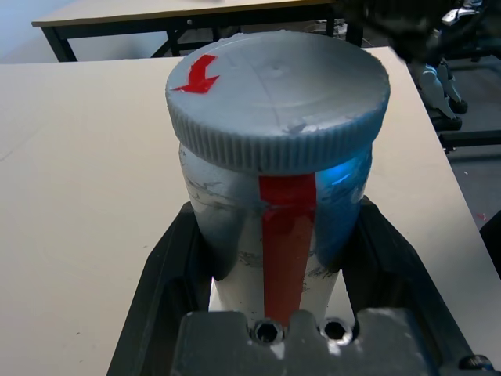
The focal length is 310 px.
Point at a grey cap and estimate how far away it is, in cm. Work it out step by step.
Position in the image: (279, 102)
Edge pixels: (167, 103), (387, 103)
Apparent size = 387 − 167 = 220 px
Real size ≈ 5.3 cm
Depth = focal length × real size / apparent size = 310 × 5.3 / 220 = 7.5 cm
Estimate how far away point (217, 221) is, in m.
0.091
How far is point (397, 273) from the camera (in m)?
0.082
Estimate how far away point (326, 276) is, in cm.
10.9
